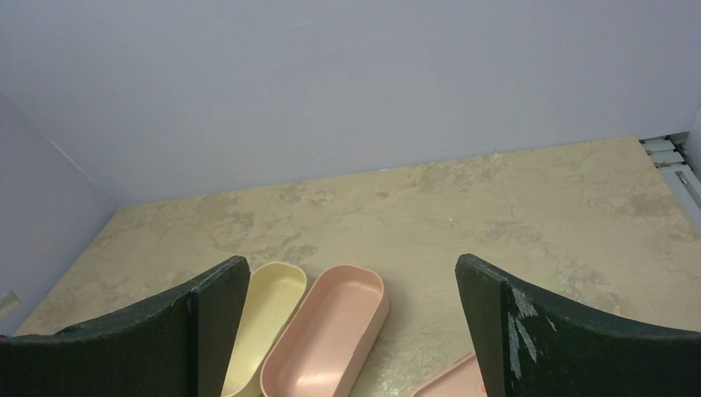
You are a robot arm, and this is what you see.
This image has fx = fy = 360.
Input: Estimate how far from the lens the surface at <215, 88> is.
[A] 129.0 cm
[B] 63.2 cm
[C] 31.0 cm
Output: B
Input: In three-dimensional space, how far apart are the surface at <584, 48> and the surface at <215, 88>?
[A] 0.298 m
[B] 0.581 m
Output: B
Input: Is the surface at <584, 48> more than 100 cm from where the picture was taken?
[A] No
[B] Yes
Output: A
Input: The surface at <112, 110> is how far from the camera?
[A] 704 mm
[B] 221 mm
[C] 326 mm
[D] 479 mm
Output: A
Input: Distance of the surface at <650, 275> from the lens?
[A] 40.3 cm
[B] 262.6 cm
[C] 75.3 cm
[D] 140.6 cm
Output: A
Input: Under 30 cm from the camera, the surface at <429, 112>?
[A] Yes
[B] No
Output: B
